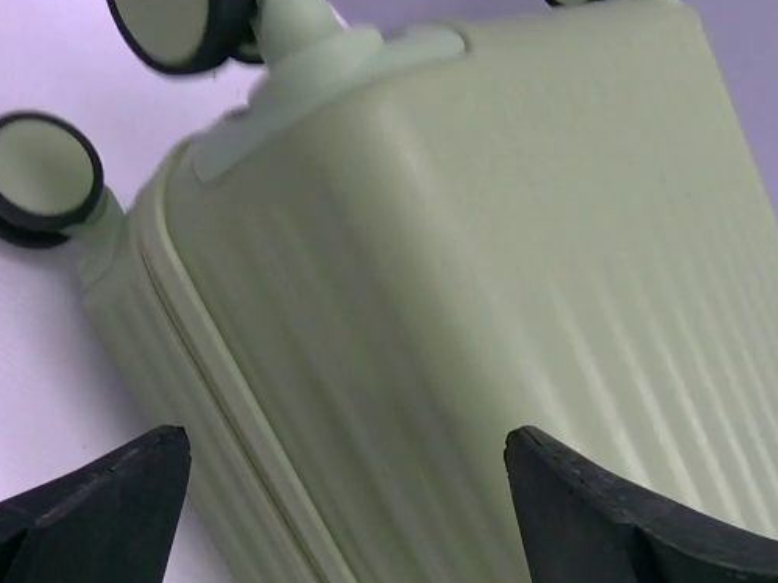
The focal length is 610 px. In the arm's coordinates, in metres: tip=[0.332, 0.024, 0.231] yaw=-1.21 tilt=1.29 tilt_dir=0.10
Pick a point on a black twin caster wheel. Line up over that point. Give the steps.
Black twin caster wheel: at (184, 27)
Where the gripper would land: (64, 492)
Offset right in the image ≈ -0.046 m (measured in the arm's xy plane; from this camera angle, the point appears right of the landing spot)
Offset up in the image ≈ 0.106 m
Image right, in the arm's axes = (cos(yaw), sin(yaw)) = (cos(-1.21), sin(-1.21)) = (0.353, -0.936)
Image up, in the arm's axes = (-sin(yaw), cos(yaw)) = (0.936, 0.353)
Move = offset right × image right + offset up × image up = -0.046 × (0.353, -0.936) + 0.106 × (0.936, 0.353) = (0.083, 0.080) m
Goal = tip + move = (0.332, 0.024) + (0.083, 0.080) = (0.415, 0.104) m
Distance to move = √(0.083² + 0.080²) = 0.115 m
Lined up to begin with (within 0.02 m)? 0.115 ≥ 0.02, so no
